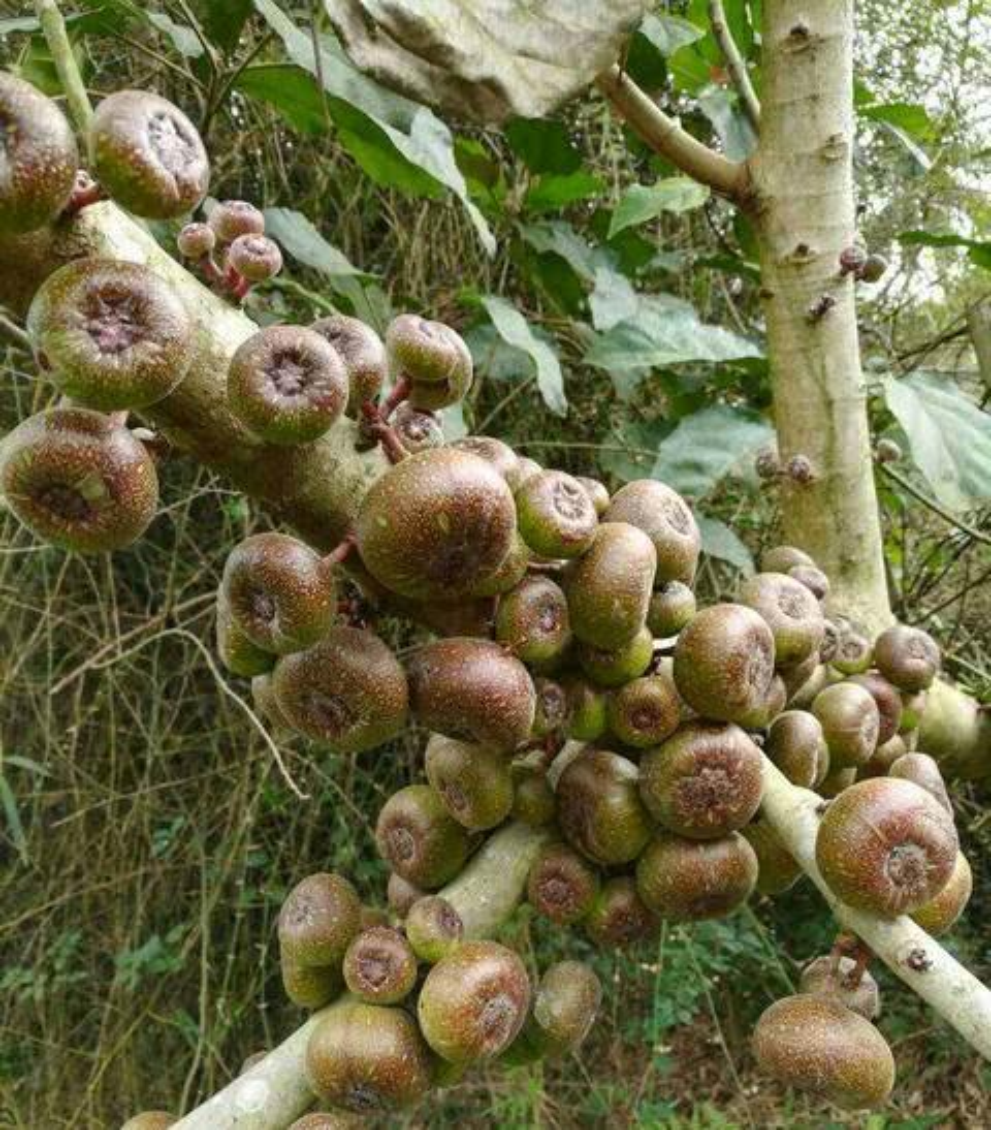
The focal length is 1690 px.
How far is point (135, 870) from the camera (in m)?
1.093
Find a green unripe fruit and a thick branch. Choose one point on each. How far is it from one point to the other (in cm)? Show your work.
Green unripe fruit: pixel (112, 333), depth ≈ 46.2 cm
Thick branch: pixel (672, 137), depth ≈ 78.0 cm
Offset across the image ≈ 22.9 cm
Depth offset = 78.0 - 46.2 = 31.8 cm
Straight-line distance = √(offset across the image² + depth offset²) = √(22.9² + 31.8²) = 39.2 cm
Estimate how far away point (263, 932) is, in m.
1.078
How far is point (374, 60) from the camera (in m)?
0.517
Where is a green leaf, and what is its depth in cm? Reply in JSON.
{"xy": [709, 447], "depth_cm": 82.4}
